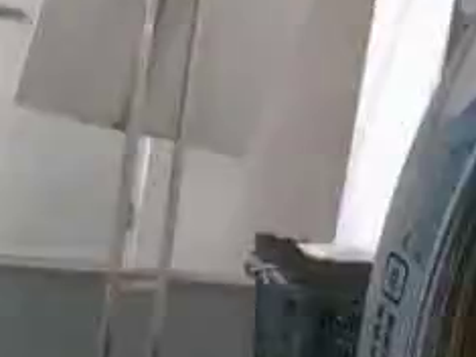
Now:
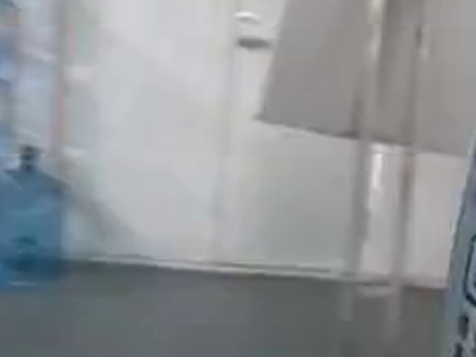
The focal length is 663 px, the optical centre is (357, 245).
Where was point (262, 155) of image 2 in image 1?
[15, 139]
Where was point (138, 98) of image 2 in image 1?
out of view
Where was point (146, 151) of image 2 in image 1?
out of view
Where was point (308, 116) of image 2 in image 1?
[72, 103]
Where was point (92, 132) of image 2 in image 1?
out of view
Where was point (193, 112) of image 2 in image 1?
out of view
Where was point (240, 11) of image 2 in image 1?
out of view
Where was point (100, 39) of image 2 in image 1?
out of view
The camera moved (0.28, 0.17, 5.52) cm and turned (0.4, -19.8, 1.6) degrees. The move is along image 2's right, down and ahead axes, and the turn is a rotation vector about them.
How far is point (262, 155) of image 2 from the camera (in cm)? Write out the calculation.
Match in image 1: (15, 139)
Lens distortion: small
Without the rotation = (15, 139) rotated by (-0.4, 19.8, -1.6) degrees = (268, 160)
Parallax in x = 268 − 262 = 6 px, too small to triangulate
Depth by eye ≈ 290.4 cm
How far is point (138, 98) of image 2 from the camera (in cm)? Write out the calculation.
Match in image 1: out of view, so can't triangulate
Depth by eye ≈ 282.0 cm
